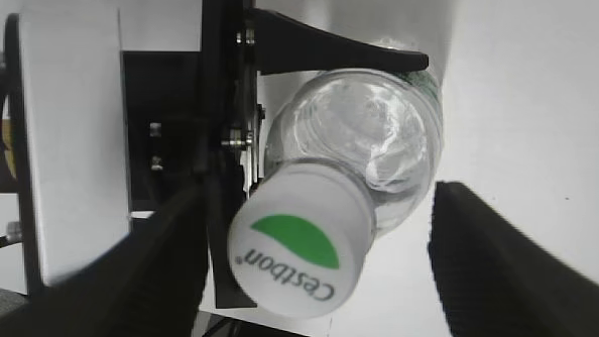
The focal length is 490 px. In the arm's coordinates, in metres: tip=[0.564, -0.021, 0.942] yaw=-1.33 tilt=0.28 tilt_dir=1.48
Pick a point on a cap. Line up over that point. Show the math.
Cap: at (301, 236)
Where the gripper would land: (320, 220)
Gap right in the image ~ -0.003 m
Gap up in the image ~ 0.002 m
Image right, in the arm's axes = (cos(yaw), sin(yaw)) = (cos(-1.33), sin(-1.33)) = (0.238, -0.971)
Image up, in the arm's axes = (-sin(yaw), cos(yaw)) = (0.971, 0.238)
Move = gap right * image right + gap up * image up = -0.003 * (0.238, -0.971) + 0.002 * (0.971, 0.238) = (0.001, 0.003) m
Target = tip + move = (0.564, -0.021) + (0.001, 0.003) = (0.565, -0.018) m
Length of the move = sqrt(0.001**2 + 0.003**2) = 0.003 m
Lined up before the move (within 0.02 m)? 0.003 < 0.02, so yes
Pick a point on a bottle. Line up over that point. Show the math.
Bottle: at (353, 150)
Where the gripper would land: (320, 220)
Gap right in the image ~ -0.002 m
Gap up in the image ~ -0.004 m
Image right, in the arm's axes = (cos(yaw), sin(yaw)) = (cos(-1.33), sin(-1.33)) = (0.238, -0.971)
Image up, in the arm's axes = (-sin(yaw), cos(yaw)) = (0.971, 0.238)
Move = gap right * image right + gap up * image up = -0.002 * (0.238, -0.971) + (-0.004) * (0.971, 0.238) = (-0.004, 0.001) m
Target = tip + move = (0.564, -0.021) + (-0.004, 0.001) = (0.560, -0.020) m
Length of the move = sqrt((-0.004)**2 + 0.001**2) = 0.004 m
Lined up before the move (within 0.02 m)? 0.004 < 0.02, so yes
